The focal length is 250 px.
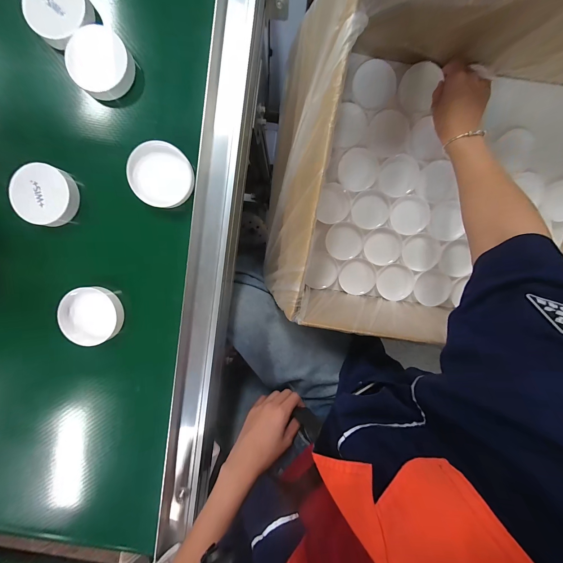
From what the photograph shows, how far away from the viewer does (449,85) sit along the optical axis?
15.59 inches

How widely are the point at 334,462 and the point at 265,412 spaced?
0.18 meters

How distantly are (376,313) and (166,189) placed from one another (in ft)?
1.20

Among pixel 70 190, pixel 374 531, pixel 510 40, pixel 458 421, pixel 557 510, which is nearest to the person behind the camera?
pixel 557 510

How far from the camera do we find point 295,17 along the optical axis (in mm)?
410

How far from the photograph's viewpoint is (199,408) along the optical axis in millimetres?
356

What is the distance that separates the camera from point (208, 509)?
334mm

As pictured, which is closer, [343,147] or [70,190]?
[70,190]

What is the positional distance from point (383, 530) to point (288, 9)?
647 millimetres

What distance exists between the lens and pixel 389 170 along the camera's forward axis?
48.7cm

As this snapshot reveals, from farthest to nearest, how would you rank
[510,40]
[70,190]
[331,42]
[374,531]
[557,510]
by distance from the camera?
[510,40], [70,190], [331,42], [374,531], [557,510]

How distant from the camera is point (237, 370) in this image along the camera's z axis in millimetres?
539

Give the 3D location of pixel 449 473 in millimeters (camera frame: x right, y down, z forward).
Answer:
(105, 121, 158)

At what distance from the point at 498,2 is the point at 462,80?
0.08 meters

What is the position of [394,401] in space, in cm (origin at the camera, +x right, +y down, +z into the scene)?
(12.3, 13.1, 27.5)

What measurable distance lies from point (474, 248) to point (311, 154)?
0.24 meters

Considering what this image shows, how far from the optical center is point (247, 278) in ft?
1.51

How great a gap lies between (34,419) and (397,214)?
92.5 cm

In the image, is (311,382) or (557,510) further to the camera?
(311,382)

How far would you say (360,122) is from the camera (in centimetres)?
47.0

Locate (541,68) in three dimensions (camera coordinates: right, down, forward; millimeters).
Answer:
(429, -350, 415)

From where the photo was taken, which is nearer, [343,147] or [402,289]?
[343,147]

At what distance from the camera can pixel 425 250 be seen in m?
0.52
